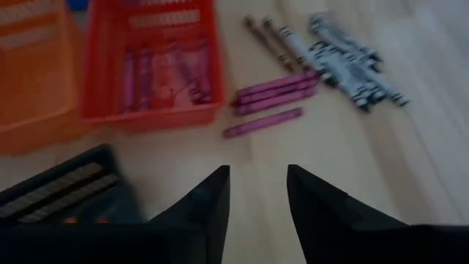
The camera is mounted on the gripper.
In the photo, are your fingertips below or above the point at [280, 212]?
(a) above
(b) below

(a)

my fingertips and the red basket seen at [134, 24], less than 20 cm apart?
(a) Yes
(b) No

(b)

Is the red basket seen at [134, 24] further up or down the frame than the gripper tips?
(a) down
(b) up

(b)

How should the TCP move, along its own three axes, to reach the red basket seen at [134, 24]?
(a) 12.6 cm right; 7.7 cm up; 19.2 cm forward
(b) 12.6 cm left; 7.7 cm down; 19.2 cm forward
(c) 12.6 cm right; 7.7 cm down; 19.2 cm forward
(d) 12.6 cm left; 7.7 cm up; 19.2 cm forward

(d)

